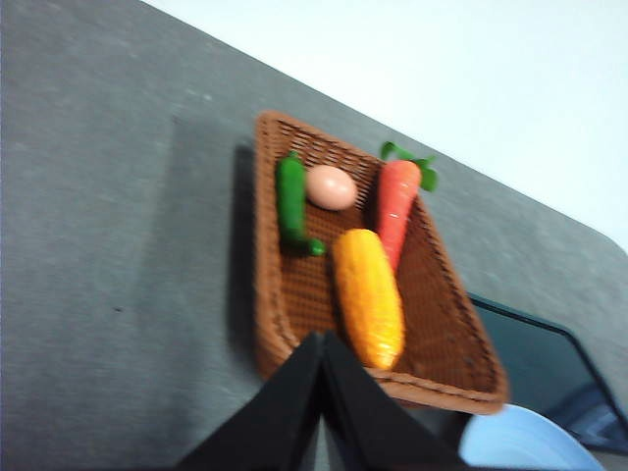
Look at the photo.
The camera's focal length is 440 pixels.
Sideways distance, fingertips to the orange-yellow corn? Right 3.4 centimeters
How far the fingers are from the green pepper? 28.2 centimeters
distance gripper fingertips→the peach-brown egg? 33.0 centimeters
Which way is the orange carrot, left or right of the gripper jaws? Right
Right or left: which way to slide the gripper toward the brown wicker basket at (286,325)? Left
What's the camera's distance to the orange-yellow corn? 33.4 centimeters
